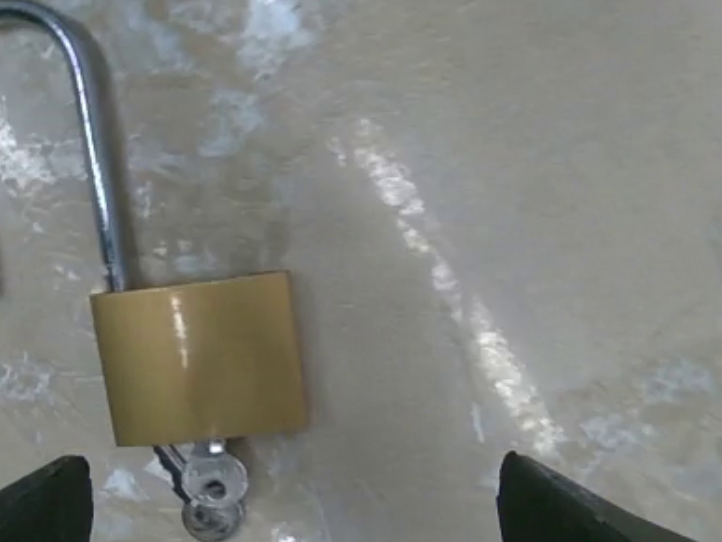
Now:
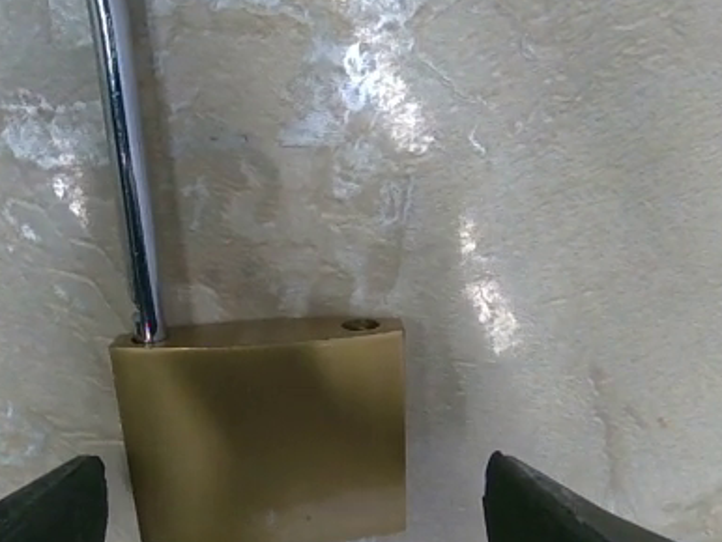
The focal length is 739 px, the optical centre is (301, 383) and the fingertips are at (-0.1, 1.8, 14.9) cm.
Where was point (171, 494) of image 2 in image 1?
[135, 402]
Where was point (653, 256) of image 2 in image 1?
[470, 218]
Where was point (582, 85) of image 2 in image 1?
[398, 104]
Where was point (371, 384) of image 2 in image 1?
[269, 311]
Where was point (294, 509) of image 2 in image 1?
[224, 408]
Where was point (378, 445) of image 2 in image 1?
[280, 356]
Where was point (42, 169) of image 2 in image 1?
[46, 184]
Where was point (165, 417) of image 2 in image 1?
[129, 343]
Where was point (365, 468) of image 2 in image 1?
[272, 374]
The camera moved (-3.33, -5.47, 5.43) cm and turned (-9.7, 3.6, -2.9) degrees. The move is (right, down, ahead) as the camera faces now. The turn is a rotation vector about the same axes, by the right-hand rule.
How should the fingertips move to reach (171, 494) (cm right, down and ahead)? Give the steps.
Match in image 1: (135, 402)
Lens distortion: small
Corrected for the turn = (135, 402) rotated by (9.7, -3.6, 2.9) degrees = (86, 266)
Disparity in y = 266 - 494 = -228 px
Pixels from centre = 266 - 383 = -117 px
Depth = (focal length · move down - pixels from centre · move ahead) / disparity = (739 · (-5.47) - (-117) · 5.43) / (-228) = (-4042.33 - (-635.31)) / (-228) = -3407.02 / (-228) = 14.9 cm
Right of the camera = (x - centre x) · depth / focal length = (171 - 301) · 14.9 / 739 = -2.6 cm
Down from the camera = (y - centre y) · depth / focal length = (494 - 383) · 14.9 / 739 = 2.2 cm
Offset = (right, down, depth) - fingertips = (-2.6, 2.2, 14.9) - (-0.1, 1.8, 14.9) = (-2.5, 0.4, 0.0) cm
Between the fingers? maybe
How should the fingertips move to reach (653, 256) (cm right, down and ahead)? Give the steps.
Match in image 1: (470, 218)
Lens distortion: small
Corrected for the turn = (470, 218) rotated by (9.7, -3.6, 2.9) degrees = (441, 91)
Disparity in x = 441 - 653 = -212 px
Pixels from centre = 441 - 301 = 140 px
Depth = (focal length · move right - pixels from centre · move ahead) / disparity = (739 · (-3.33) - 140 · 5.43) / (-212) = (-2460.87 - 760.2) / (-212) = -3221.07 / (-212) = 15.2 cm
Right of the camera = (x - centre x) · depth / focal length = (653 - 301) · 15.2 / 739 = 7.2 cm
Down from the camera = (y - centre y) · depth / focal length = (256 - 383) · 15.2 / 739 = -2.6 cm
Offset = (right, down, depth) - fingertips = (7.2, -2.6, 15.2) - (-0.1, 1.8, 14.9) = (7.3, -4.4, 0.3) cm
Between the fingers? no
